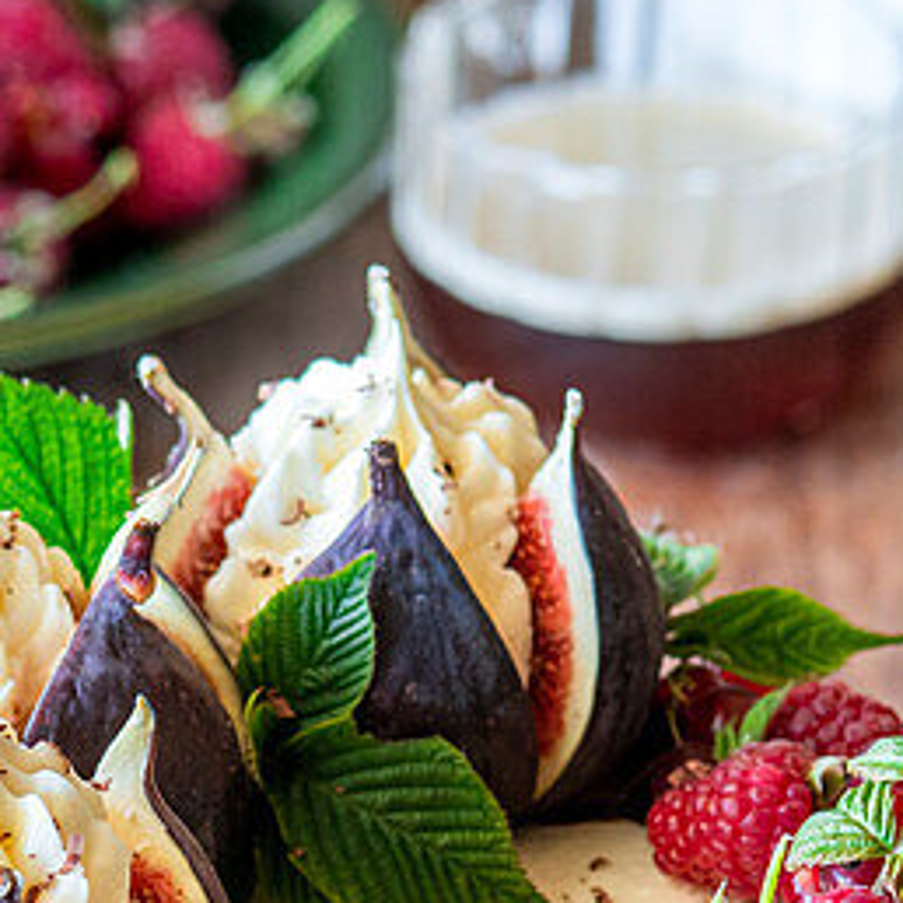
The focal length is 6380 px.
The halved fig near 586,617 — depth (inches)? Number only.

28.8

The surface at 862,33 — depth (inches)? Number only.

42.1

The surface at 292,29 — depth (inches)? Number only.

43.9

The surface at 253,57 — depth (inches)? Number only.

43.7

